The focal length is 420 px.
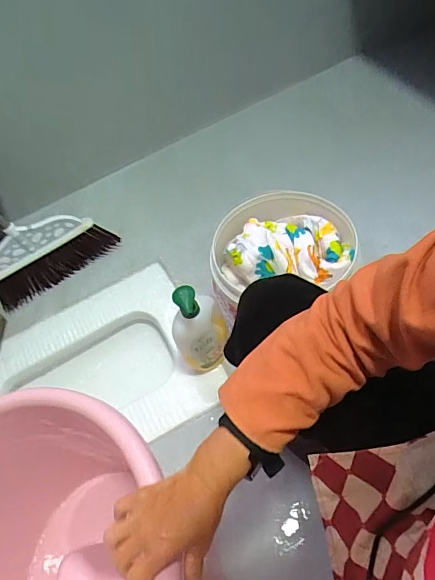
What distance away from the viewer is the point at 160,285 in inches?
43.90

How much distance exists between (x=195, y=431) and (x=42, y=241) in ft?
2.08

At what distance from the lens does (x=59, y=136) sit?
1101mm

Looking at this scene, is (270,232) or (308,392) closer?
(308,392)

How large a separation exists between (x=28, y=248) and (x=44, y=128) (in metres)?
0.30

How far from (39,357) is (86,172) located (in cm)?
64.7

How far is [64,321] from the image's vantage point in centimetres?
106.8

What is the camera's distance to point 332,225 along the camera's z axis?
2.611ft

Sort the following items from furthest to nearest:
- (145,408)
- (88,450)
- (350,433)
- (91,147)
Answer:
(91,147) → (145,408) → (88,450) → (350,433)

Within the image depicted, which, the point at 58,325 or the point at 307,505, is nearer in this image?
the point at 307,505

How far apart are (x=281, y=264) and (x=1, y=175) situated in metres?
0.98

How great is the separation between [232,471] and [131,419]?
590 mm

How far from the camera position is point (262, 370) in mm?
386

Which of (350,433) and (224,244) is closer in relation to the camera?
(350,433)

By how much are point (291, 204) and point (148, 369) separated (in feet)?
1.99

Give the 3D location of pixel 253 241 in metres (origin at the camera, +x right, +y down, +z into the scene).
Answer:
(0.066, -0.089, 0.798)

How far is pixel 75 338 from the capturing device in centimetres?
106.5

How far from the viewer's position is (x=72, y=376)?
1.12m

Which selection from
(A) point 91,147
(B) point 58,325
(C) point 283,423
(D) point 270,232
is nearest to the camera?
(C) point 283,423

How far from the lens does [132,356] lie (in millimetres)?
1139

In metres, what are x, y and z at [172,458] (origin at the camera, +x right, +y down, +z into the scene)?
(-0.094, 0.350, 0.831)

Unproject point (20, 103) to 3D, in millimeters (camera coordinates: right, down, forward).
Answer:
(-452, -422, 977)

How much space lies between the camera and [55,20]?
0.64m
